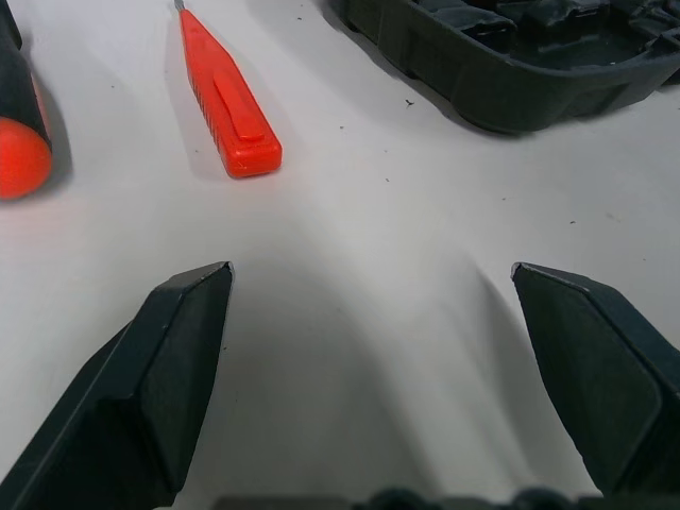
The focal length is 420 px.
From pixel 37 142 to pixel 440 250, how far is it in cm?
11.1

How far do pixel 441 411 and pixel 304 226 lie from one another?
0.202 ft

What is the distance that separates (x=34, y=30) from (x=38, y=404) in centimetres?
15.5

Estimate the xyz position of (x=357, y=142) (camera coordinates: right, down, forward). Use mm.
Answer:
(6, -41, 149)

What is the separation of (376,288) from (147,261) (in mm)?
60

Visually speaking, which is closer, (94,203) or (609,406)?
(609,406)

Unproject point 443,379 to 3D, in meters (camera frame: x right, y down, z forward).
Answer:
(0.024, 0.028, 0.098)

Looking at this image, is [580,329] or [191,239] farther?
[191,239]

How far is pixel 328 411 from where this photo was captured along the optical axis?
9.1 centimetres

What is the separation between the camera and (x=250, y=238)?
0.12 meters

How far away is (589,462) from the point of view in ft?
0.24

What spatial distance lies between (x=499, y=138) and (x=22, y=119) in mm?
154

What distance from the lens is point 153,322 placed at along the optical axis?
6.8 centimetres

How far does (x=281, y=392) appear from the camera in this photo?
0.09 meters

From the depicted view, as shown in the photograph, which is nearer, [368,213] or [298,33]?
[368,213]

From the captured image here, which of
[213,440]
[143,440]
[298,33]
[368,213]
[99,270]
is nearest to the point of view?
[143,440]

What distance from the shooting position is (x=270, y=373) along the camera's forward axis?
0.10 meters

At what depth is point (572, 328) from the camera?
0.08m

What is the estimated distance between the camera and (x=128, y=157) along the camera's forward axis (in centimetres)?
13.0

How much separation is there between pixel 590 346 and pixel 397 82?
0.14 m

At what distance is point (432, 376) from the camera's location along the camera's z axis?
0.10 metres

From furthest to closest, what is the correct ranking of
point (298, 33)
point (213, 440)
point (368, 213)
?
point (298, 33), point (368, 213), point (213, 440)

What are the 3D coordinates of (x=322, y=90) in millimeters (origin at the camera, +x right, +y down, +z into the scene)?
(-7, -67, 167)
